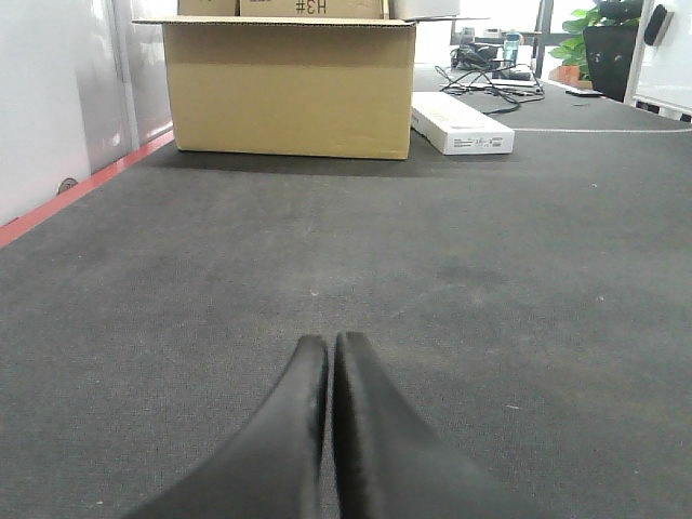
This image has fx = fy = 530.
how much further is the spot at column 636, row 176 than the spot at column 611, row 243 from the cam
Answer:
Around 217mm deeper.
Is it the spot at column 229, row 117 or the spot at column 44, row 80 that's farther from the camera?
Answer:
The spot at column 229, row 117 is farther.
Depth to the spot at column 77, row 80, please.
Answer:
About 923mm.
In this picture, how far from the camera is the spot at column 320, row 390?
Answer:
Looks like 90mm.
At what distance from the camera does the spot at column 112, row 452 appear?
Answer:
The camera is 335mm from the spot at column 112, row 452.
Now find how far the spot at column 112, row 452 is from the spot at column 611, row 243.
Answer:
Estimated: 487mm.
